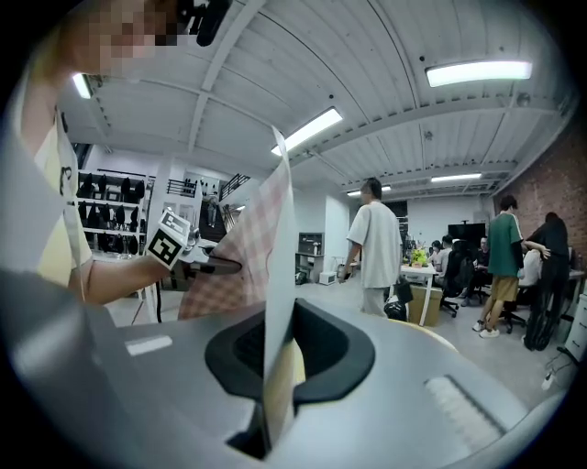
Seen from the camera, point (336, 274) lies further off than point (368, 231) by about 2.60 m.
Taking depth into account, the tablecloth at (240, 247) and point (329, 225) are 3.66 m apart.
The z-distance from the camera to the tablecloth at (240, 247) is 0.28 m.
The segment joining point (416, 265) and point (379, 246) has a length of 1.33 m.
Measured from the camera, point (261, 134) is 2.05 m away.
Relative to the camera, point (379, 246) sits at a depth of 0.94 m.
